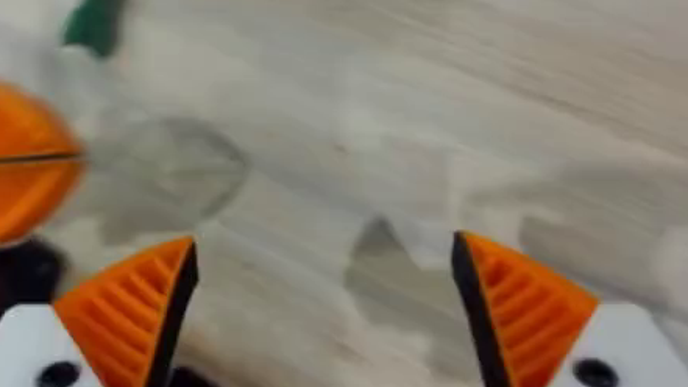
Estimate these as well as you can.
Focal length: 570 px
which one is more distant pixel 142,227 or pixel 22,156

When pixel 142,227 and pixel 22,156 are compared by camera distance, the farther is pixel 142,227.

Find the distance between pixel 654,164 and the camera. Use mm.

Pixel 654,164 is at a depth of 347 mm.

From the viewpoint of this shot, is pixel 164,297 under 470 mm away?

Yes

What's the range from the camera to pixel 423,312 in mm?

From where the picture was taken, pixel 423,312 is about 385 mm away.

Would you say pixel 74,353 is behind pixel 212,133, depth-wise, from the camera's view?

No

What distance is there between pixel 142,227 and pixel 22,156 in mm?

A straight line from pixel 142,227 to pixel 22,156 would be 189 mm long.

